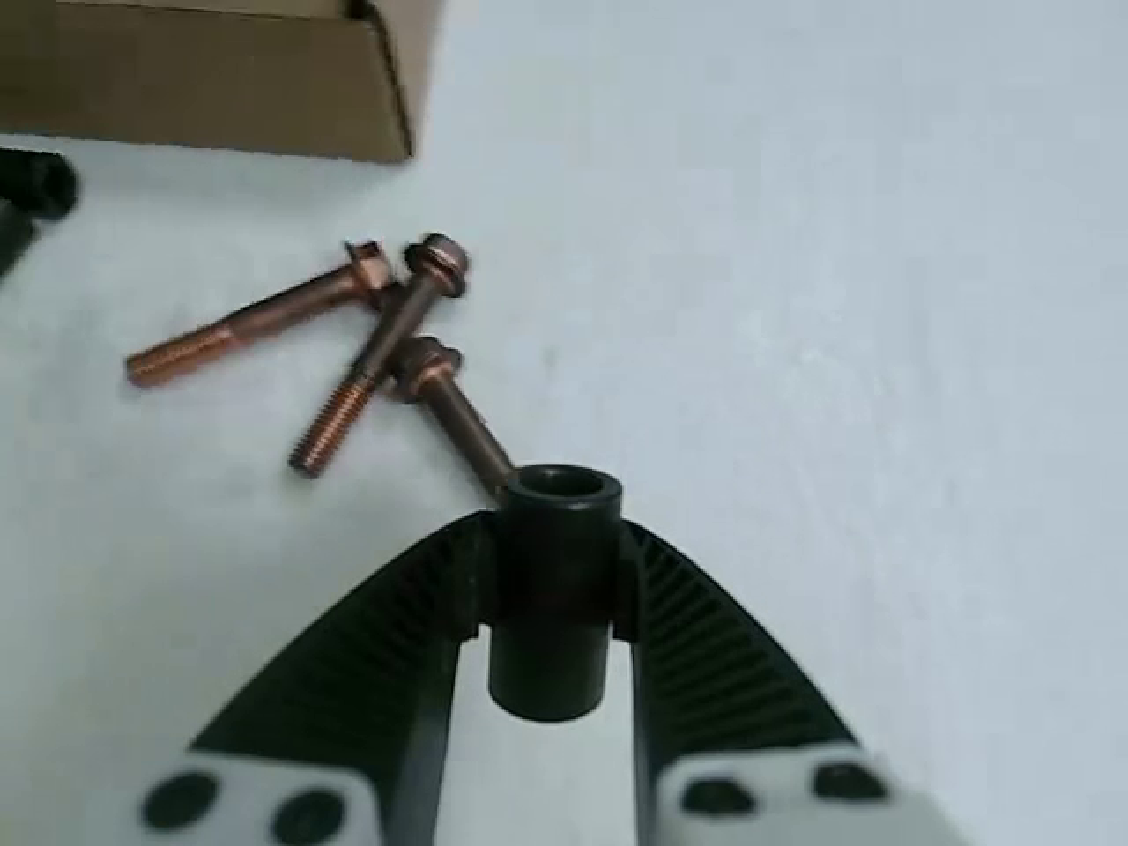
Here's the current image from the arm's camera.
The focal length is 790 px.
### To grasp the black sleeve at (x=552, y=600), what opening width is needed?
About 2.0 cm

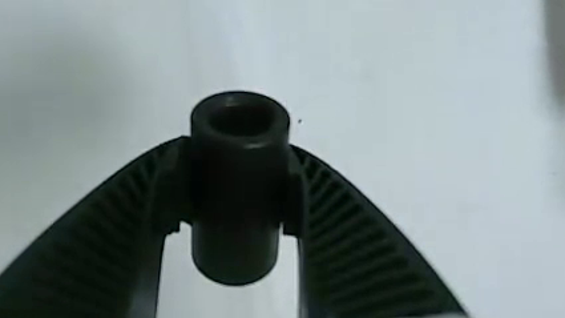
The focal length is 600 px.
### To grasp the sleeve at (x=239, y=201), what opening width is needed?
About 2.0 cm

